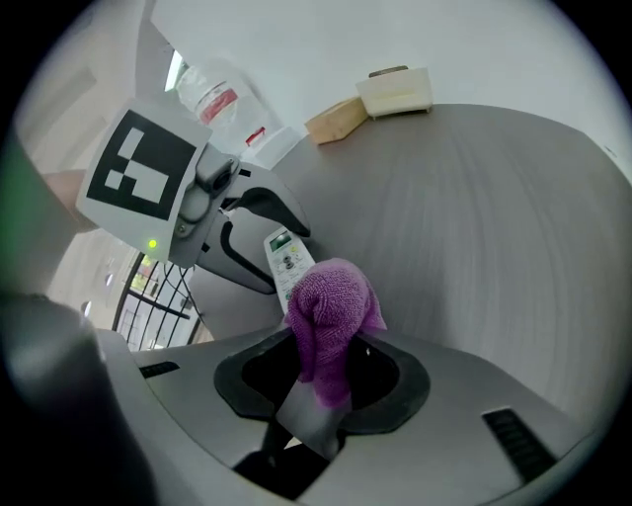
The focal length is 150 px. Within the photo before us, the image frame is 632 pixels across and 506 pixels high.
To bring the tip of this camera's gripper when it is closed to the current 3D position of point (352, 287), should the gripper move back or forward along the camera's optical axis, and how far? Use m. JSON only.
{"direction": "back", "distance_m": 0.023}

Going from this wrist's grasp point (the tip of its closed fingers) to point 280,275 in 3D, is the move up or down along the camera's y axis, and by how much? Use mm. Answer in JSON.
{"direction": "up", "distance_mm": 26}

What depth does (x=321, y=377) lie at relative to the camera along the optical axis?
82mm

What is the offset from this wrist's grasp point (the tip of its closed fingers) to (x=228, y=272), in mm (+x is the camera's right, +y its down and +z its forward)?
(-74, -34, 10)

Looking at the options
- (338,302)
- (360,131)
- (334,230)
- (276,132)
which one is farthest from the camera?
(276,132)

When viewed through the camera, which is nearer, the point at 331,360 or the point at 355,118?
the point at 331,360

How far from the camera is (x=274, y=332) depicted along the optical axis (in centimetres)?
8.0

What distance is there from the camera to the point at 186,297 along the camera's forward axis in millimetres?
1689

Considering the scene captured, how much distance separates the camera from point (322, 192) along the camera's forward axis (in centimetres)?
25.3

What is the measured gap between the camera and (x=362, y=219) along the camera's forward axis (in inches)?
6.90

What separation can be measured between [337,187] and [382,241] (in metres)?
0.140

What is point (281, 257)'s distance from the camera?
172mm

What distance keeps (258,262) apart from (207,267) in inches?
4.96

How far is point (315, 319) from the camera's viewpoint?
0.264ft

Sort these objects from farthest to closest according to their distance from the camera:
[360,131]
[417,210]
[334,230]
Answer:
[360,131], [334,230], [417,210]

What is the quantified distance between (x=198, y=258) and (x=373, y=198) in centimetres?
20.5

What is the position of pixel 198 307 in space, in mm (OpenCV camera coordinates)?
(-264, 123, 256)

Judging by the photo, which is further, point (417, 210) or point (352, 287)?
point (417, 210)

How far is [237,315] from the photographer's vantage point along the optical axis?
0.615 ft

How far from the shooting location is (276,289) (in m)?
0.151

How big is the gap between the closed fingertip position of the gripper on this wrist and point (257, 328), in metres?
0.097

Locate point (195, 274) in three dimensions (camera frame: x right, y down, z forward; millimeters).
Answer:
(-381, 70, 367)

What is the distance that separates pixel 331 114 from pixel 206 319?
55.5 cm

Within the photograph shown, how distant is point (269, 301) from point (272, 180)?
0.464ft

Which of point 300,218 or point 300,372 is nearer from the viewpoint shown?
point 300,372

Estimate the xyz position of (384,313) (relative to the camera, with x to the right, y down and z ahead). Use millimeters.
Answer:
(52, 51, 111)

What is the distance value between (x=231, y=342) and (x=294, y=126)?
0.837 m
